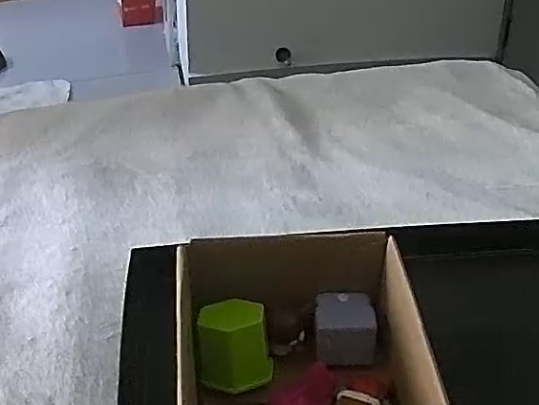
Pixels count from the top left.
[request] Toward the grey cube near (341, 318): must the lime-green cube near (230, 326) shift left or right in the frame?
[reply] Right
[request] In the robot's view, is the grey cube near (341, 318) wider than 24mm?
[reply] Yes
